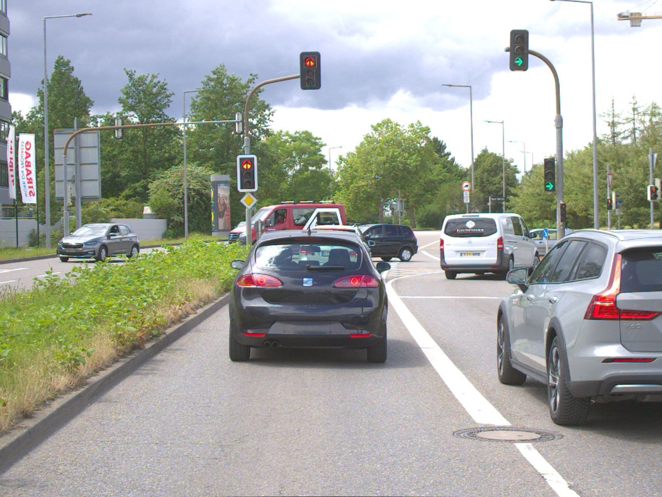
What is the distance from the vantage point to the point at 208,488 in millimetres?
8228

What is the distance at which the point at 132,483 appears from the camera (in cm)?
841

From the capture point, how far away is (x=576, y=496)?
8.12 m

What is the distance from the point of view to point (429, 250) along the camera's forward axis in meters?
57.2

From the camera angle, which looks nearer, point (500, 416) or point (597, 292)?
point (597, 292)

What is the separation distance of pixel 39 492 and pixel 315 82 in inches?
1422

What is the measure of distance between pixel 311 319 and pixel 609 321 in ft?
17.0

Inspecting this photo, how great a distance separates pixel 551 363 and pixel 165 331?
6900 mm

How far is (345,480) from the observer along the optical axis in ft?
28.2

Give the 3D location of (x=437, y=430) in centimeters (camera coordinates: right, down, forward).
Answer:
(79, 134, 1053)

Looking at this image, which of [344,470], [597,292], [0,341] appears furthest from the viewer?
[0,341]

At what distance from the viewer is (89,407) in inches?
446

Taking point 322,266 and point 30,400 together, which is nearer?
point 30,400

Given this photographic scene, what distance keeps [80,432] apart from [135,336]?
391 cm

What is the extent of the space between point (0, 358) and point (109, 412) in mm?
967

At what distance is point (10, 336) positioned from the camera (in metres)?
11.7

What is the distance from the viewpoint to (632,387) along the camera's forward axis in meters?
9.44

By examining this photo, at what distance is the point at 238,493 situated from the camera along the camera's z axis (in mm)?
8131

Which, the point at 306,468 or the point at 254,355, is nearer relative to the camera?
the point at 306,468

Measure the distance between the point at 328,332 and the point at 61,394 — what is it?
13.9ft

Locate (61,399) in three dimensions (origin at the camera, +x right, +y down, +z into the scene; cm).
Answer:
(-207, 115, 1086)

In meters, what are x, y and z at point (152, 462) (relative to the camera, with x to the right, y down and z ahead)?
(-1.14, 1.35, 9.05)

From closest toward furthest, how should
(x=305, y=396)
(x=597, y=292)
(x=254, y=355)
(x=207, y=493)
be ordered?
(x=207, y=493) < (x=597, y=292) < (x=305, y=396) < (x=254, y=355)
